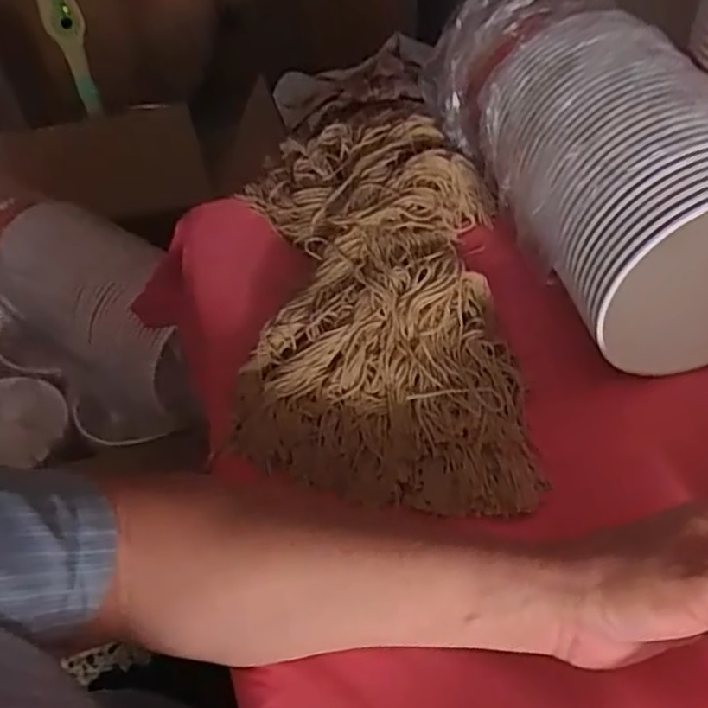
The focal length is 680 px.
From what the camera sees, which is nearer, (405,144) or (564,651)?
(564,651)

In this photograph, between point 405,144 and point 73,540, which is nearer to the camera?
point 73,540

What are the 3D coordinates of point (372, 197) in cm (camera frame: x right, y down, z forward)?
(1.6, -12.7, 56.9)

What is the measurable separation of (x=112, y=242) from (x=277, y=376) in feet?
1.620

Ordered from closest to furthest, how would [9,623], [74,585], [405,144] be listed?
[9,623] < [74,585] < [405,144]

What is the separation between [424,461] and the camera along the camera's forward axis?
1.455 feet

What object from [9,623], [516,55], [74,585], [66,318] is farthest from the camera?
[66,318]

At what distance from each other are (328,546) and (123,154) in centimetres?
124.3

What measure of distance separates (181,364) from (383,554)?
1.487 feet

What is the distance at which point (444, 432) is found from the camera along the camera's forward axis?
17.50 inches

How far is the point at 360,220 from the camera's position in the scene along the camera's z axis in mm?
559

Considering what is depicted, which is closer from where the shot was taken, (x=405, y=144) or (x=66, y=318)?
(x=405, y=144)

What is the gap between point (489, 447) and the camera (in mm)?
444

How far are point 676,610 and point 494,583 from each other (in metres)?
0.083

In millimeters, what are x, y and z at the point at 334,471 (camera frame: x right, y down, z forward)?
(-12, 79, 457)

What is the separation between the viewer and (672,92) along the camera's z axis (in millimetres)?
455

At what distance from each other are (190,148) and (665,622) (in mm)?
1262

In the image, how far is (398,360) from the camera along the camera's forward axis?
1.546ft

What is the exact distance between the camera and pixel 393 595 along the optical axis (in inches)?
13.50

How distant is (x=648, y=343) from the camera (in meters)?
0.508

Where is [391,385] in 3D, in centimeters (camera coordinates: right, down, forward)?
(2.6, 2.2, 46.1)

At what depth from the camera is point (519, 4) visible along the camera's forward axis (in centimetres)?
58.4

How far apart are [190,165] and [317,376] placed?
3.359 feet
